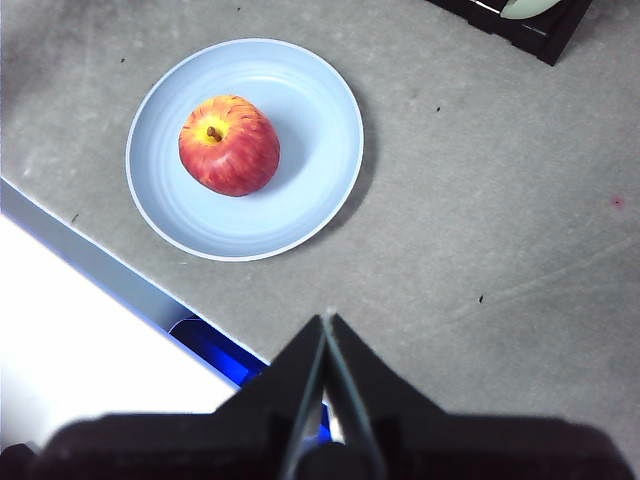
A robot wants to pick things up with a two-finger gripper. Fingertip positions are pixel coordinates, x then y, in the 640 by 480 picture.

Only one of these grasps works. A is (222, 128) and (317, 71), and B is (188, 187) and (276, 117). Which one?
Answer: B

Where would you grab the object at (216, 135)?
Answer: [[185, 185], [278, 117]]

